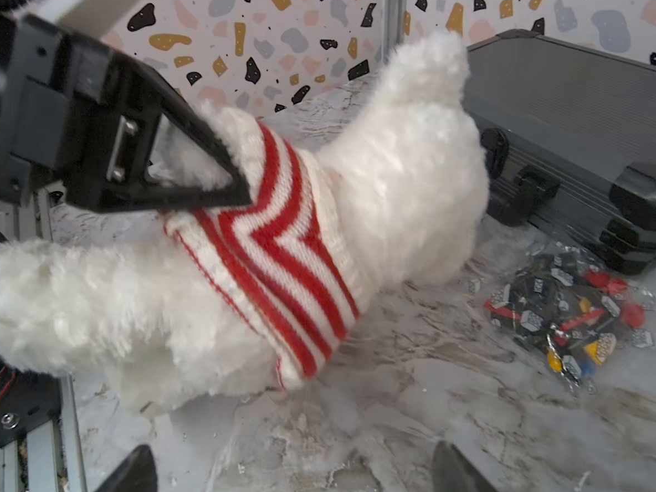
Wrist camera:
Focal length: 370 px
what's the forward distance to the red-and-white striped sweater at (x=277, y=260) from the fingertips along the gripper's axis
0.102 m
What's the horizontal offset of the red-and-white striped sweater at (x=277, y=260) from the tool tip in this view?
0.006 m left
